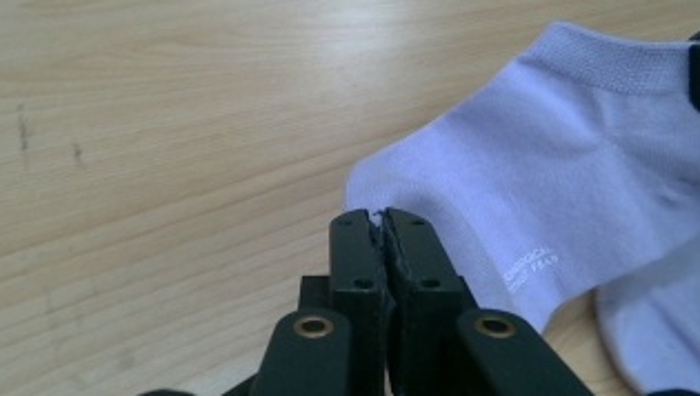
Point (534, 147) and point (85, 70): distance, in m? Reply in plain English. The distance from point (534, 147) to point (85, 70) is 0.216 m.
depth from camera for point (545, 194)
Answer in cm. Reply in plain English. The camera is separated from point (545, 194) by 17.1 cm.
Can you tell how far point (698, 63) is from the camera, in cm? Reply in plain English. The camera sees point (698, 63) at a depth of 15.5 cm.
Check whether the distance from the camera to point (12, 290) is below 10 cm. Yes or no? No.
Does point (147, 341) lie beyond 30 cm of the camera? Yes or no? No.
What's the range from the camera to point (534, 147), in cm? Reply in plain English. Point (534, 147) appears at a camera distance of 17.0 cm.
